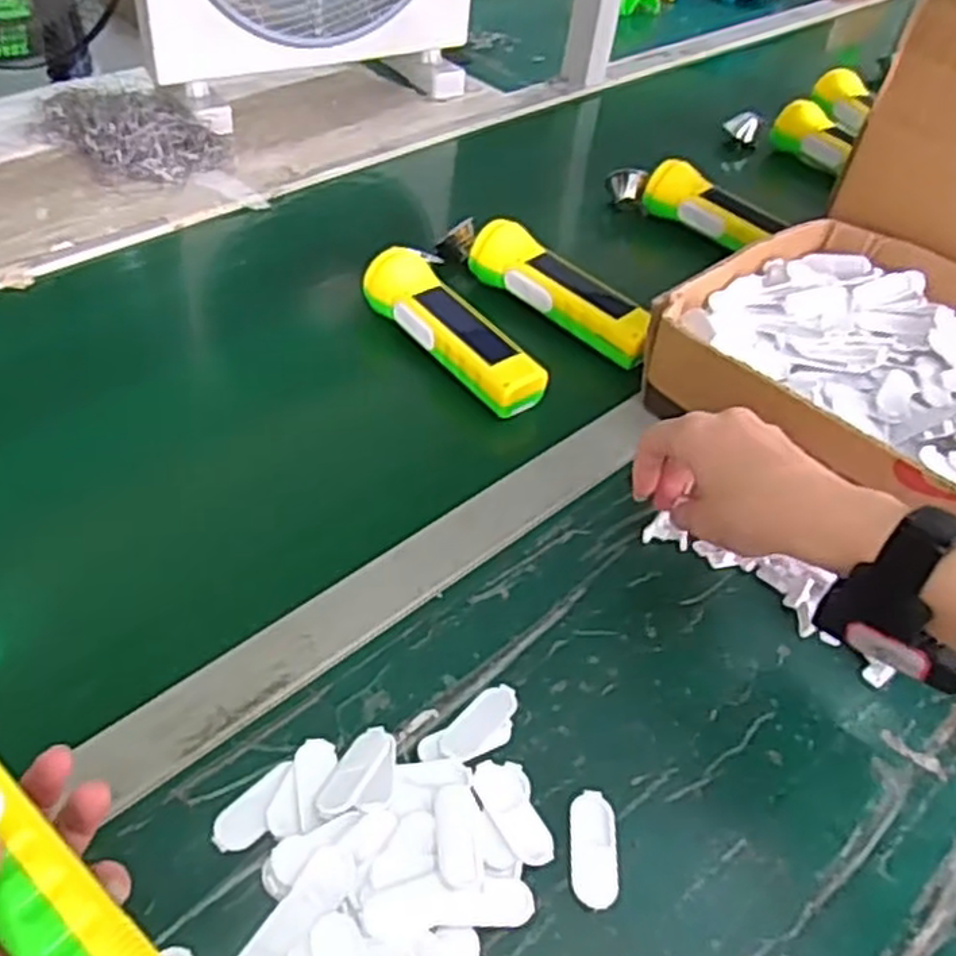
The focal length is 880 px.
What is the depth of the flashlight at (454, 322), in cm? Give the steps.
Endpoints: (373, 258), (541, 400)
Physical size: about 16.2 cm
Size in pixels = sqrt((541 - 373)^2 + (400 - 258)^2) = 220 px
Distance from the camera = focal length * physical size / size in pixels = 880 * 16.2 / 220 = 64.8 cm
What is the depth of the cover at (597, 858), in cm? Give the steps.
Endpoints: (588, 790), (597, 911)
Physical size: about 5.5 cm
Size in pixels = sqrt((597 - 588)^2 + (911 - 790)^2) = 121 px
Distance from the camera = focal length * physical size / size in pixels = 880 * 5.5 / 121 = 40.0 cm
